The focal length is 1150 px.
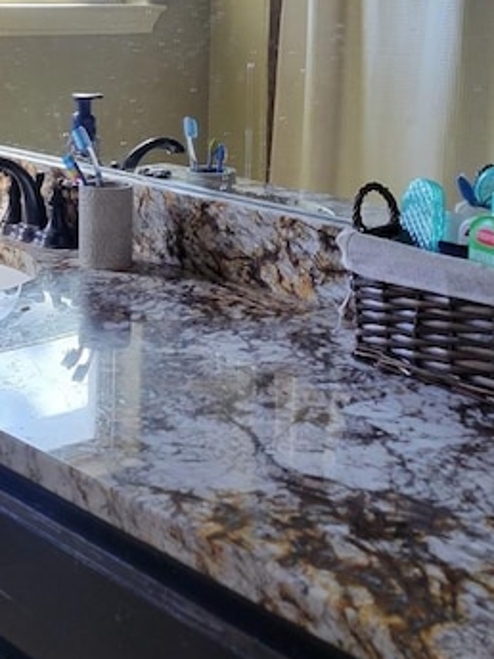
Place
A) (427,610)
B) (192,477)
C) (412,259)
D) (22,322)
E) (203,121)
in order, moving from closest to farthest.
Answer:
(427,610) → (192,477) → (412,259) → (22,322) → (203,121)

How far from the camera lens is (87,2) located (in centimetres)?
173

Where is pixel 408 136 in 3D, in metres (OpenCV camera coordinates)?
(0.19, -0.23, 1.36)

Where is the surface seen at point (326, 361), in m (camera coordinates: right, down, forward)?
(0.08, 0.03, 1.22)

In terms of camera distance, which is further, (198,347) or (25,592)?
(198,347)

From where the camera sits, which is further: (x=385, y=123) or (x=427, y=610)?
(x=385, y=123)

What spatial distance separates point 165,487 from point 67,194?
87 cm

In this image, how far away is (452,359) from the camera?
1.12 meters

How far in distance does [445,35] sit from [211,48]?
1.23ft

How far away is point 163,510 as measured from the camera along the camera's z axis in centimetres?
86

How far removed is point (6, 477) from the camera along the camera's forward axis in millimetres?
1022

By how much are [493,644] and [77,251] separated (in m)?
1.04

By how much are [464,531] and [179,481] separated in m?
0.21

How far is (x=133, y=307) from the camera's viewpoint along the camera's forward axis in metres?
1.40

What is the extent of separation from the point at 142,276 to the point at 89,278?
0.07m

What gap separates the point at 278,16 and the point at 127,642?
0.88 m

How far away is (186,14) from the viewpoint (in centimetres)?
161

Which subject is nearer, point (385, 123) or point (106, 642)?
point (106, 642)

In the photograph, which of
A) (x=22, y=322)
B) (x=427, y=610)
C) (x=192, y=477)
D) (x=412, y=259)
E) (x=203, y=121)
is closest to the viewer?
(x=427, y=610)

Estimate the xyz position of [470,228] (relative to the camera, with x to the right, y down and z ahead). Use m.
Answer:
(0.21, -0.10, 1.13)

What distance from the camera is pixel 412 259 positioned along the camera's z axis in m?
1.12

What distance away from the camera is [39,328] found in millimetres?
1297

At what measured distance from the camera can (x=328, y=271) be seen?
4.62 ft
